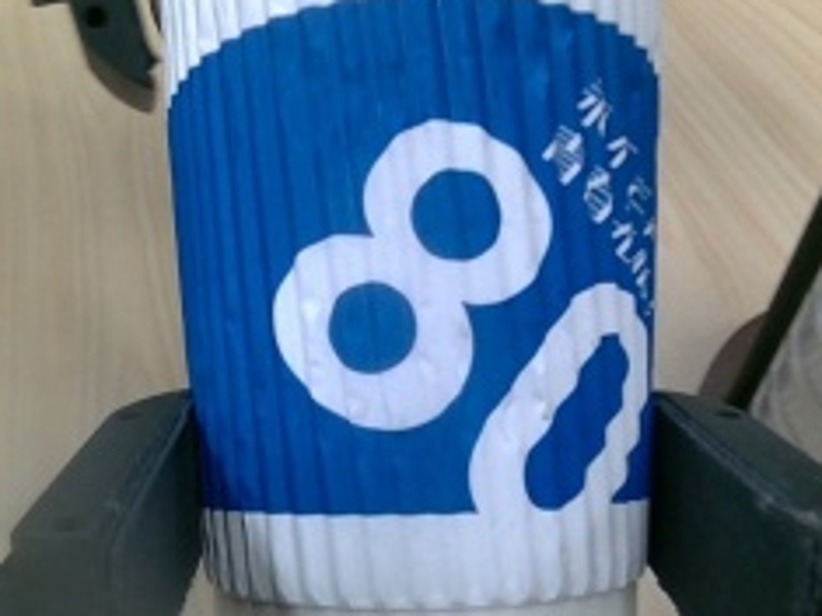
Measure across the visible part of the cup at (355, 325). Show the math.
Actual size ≈ 5.0 cm
Edge pixels: (187, 325), (652, 325)
Apparent size = 652 − 187 = 465 px
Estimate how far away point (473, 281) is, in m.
0.071
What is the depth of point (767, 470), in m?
0.077
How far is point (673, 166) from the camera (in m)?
0.276
